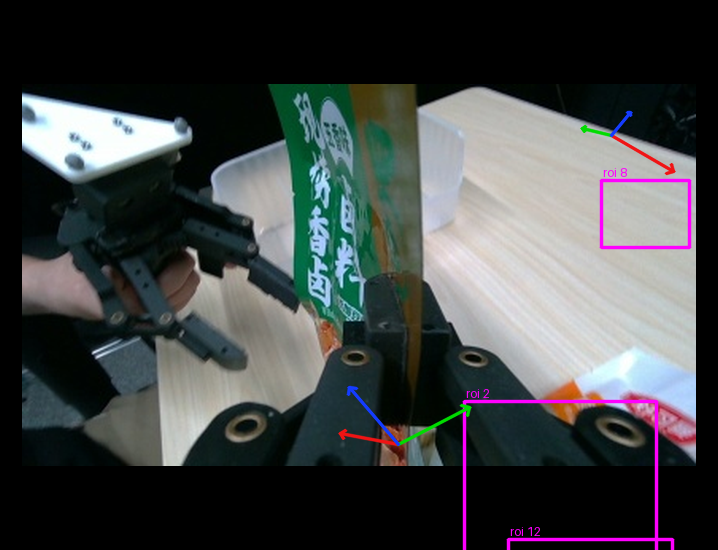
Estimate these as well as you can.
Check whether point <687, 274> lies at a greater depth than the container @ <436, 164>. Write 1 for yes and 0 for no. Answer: 0
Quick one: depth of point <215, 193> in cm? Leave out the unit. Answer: 34.2
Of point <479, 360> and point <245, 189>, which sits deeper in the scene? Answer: point <245, 189>
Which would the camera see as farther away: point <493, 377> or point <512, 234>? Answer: point <512, 234>
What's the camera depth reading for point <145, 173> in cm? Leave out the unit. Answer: 19.6
